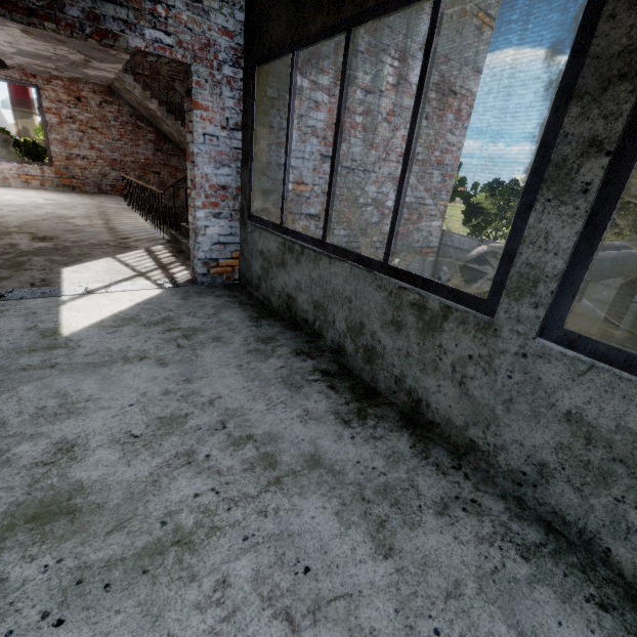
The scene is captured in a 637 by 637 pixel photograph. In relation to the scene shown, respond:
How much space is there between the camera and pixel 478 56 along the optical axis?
5.15m

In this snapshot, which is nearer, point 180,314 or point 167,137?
point 180,314

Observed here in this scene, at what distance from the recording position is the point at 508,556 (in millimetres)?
1374

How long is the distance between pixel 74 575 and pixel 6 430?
967 mm

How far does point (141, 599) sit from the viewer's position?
110cm

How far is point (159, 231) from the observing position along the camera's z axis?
6.60 m

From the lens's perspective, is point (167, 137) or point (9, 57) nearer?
point (9, 57)

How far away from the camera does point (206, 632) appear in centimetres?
104

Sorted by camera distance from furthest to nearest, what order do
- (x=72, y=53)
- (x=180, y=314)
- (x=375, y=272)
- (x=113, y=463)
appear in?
(x=72, y=53)
(x=180, y=314)
(x=375, y=272)
(x=113, y=463)

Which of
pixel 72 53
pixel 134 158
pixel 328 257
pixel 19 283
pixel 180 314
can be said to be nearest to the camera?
pixel 328 257

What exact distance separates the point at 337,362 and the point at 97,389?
1667 mm

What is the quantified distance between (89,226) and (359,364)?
20.9 feet

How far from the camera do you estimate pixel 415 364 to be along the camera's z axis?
207 cm

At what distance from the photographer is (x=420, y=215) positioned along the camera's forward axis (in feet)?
19.0

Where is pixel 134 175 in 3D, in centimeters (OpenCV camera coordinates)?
(-654, -508, 1171)

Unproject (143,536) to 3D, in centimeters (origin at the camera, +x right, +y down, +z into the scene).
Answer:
(-68, 85, 128)

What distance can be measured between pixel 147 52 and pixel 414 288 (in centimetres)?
319

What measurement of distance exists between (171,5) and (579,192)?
11.8 ft

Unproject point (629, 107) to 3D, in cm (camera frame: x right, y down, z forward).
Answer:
(109, -74, 114)

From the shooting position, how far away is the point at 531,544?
4.71ft

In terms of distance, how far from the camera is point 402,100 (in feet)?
15.3

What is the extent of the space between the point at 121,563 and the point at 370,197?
16.1ft

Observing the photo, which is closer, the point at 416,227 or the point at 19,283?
the point at 19,283
